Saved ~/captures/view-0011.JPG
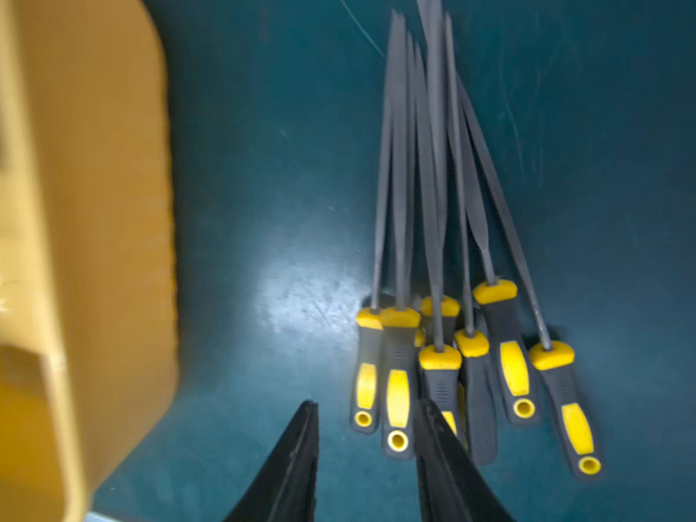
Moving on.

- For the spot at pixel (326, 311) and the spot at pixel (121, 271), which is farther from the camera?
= spot at pixel (326, 311)
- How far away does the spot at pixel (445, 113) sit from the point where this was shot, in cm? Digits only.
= 11.8
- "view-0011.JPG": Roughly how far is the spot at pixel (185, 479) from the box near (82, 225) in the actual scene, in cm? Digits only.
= 17.2
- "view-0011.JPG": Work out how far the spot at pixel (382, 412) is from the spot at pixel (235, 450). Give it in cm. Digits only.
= 11.0
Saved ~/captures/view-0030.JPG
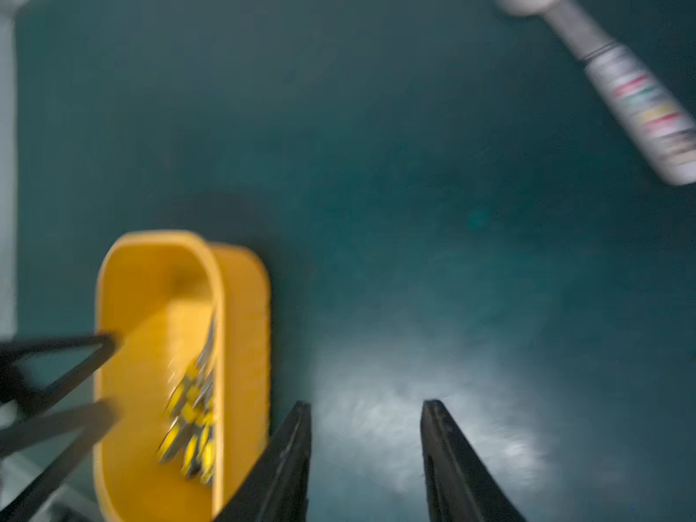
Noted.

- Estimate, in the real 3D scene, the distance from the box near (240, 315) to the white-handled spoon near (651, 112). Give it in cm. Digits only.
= 29.6
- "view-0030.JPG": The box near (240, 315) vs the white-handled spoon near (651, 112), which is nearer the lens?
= white-handled spoon
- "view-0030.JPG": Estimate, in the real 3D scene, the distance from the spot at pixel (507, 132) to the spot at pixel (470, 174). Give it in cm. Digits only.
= 3.5
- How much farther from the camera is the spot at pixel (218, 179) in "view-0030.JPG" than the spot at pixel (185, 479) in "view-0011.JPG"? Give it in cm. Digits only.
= 12.4
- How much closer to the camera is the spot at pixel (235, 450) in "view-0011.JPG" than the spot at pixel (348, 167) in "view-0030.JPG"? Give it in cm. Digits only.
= 7.4
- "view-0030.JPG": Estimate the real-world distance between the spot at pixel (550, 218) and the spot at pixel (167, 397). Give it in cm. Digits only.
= 39.4
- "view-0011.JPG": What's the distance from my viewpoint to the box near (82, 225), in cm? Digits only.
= 10.0
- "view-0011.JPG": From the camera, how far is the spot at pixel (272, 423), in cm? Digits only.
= 17.0
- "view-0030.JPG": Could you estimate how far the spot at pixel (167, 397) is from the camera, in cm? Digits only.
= 32.5
